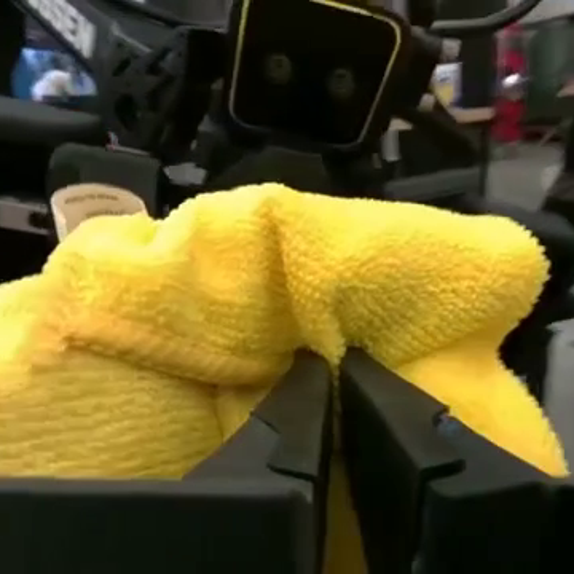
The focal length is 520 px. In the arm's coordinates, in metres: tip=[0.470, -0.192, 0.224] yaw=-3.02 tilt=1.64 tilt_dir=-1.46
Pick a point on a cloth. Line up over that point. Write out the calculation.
Cloth: pixel (90, 373)
Where the gripper would land: (336, 382)
Offset right in the picture: about -0.043 m
Offset up in the picture: about -0.017 m
Picture right, in the arm's axes = (cos(yaw), sin(yaw)) = (cos(-3.02), sin(-3.02)) = (-0.993, -0.121)
Picture up, in the arm's axes = (-sin(yaw), cos(yaw)) = (0.121, -0.993)
Move = offset right * picture right + offset up * picture up = -0.043 * (-0.993, -0.121) + (-0.017) * (0.121, -0.993) = (0.041, 0.022) m
Goal = tip + move = (0.470, -0.192) + (0.041, 0.022) = (0.511, -0.170) m
Distance to move = sqrt(0.041^2 + 0.022^2) = 0.047 m
Lined up to begin with (within 0.02 m)? 0.047 >= 0.02, so no
